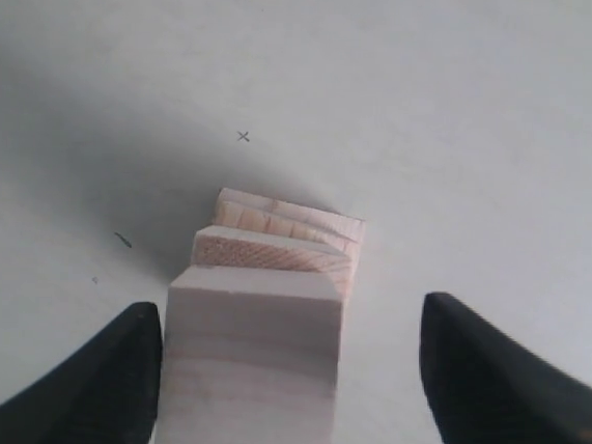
The spot at [454, 52] lies at roughly 34.5 cm from the camera.
The image puts the spot at [504, 437] at a depth of 6.6 cm.
Measured point to point, the spot at [444, 261] and the spot at [270, 178] are 13.0 cm apart.
From the lens, the spot at [405, 1] is about 34.3 cm away.
The distance between the camera and the spot at [270, 178] comes out to 34.5 cm.
In the real scene, the spot at [504, 437] and the spot at [454, 52] are separated by 32.3 cm, point to point.
The spot at [444, 261] has a depth from the camera of 34.9 cm.
The depth of the spot at [26, 239] is 34.2 cm.
